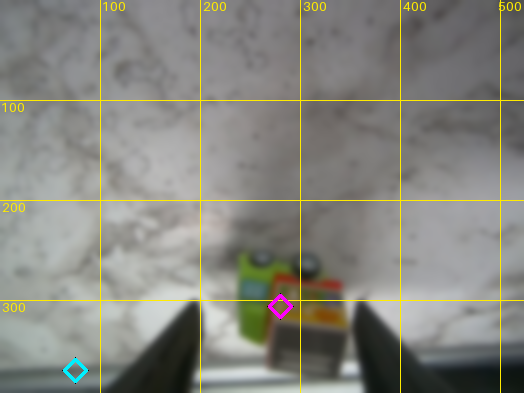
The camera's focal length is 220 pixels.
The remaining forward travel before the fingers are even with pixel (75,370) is 0.020 metres.
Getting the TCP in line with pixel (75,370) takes 0.135 metres left and 0.082 metres down.
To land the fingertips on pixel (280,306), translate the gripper 0.002 metres right, 0.012 metres up and 0.006 metres back.
